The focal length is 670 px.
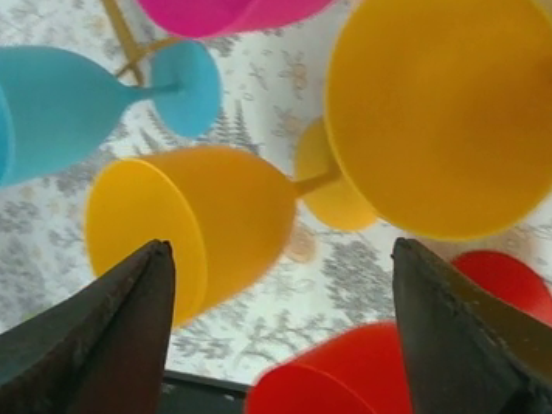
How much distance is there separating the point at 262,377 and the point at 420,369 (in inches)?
6.52

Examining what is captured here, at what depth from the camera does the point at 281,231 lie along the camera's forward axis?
1.094ft

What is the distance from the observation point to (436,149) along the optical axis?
227 millimetres

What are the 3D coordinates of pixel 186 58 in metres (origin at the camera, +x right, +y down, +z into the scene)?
(-0.065, -0.110, 0.489)

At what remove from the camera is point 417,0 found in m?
0.202

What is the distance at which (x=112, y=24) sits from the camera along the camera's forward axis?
0.534m

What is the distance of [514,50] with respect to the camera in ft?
0.696

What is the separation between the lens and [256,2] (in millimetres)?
233

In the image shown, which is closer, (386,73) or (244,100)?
(386,73)

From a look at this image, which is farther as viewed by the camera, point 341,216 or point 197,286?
point 341,216

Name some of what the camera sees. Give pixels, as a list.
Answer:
- yellow-orange glass (451, 100)

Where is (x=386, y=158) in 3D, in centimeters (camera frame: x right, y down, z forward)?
(3.7, -1.6, 22.5)

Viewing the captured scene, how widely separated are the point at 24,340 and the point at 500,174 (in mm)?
171

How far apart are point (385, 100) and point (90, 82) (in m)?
0.236

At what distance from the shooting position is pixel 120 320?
0.102 m

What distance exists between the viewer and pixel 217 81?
47.5 cm

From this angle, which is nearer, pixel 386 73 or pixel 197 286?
pixel 386 73

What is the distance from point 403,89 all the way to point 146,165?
0.399 feet
